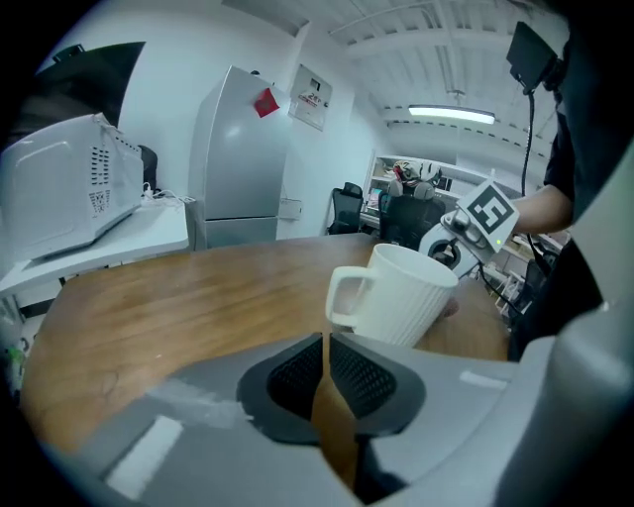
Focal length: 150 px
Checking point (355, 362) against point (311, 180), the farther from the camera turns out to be point (311, 180).
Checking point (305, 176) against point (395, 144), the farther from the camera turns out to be point (395, 144).
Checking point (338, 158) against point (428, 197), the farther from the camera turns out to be point (338, 158).
